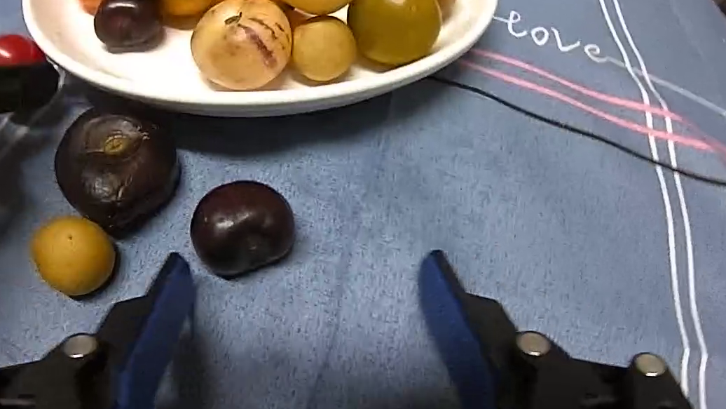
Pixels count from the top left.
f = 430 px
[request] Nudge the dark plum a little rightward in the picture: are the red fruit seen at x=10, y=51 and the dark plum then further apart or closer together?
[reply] further apart
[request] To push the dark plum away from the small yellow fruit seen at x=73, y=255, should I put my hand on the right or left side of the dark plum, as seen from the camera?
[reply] left
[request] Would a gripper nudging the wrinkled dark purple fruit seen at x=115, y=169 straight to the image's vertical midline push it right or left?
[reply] right
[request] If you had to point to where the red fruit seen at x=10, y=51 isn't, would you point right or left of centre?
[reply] right
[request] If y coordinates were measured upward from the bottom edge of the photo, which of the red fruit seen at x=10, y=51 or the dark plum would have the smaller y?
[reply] the dark plum
